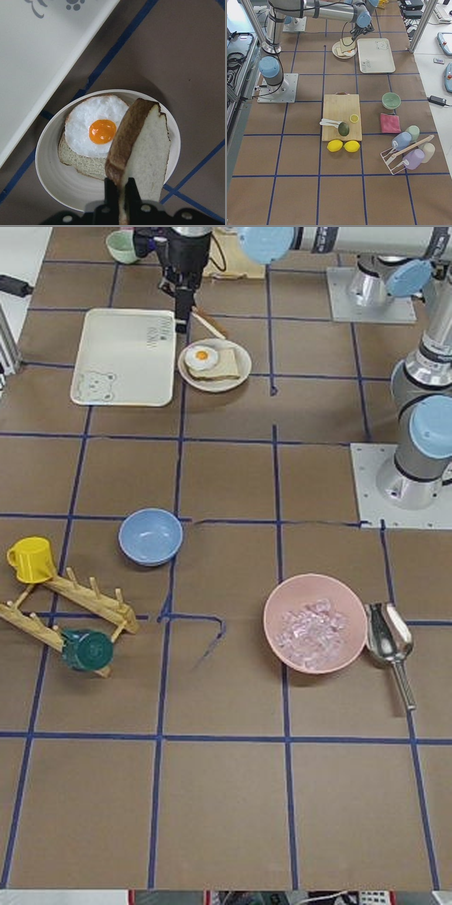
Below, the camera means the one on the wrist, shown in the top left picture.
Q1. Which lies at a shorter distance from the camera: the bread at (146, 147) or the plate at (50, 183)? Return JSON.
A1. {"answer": "bread"}

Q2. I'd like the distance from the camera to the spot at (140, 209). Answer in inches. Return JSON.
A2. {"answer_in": 4.5}

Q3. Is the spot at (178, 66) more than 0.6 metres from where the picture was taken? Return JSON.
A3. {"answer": false}

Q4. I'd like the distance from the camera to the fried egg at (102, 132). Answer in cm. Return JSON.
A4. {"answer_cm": 26.4}

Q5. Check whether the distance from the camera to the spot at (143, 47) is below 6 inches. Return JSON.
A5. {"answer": false}

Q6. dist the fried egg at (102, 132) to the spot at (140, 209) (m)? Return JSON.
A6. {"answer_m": 0.155}

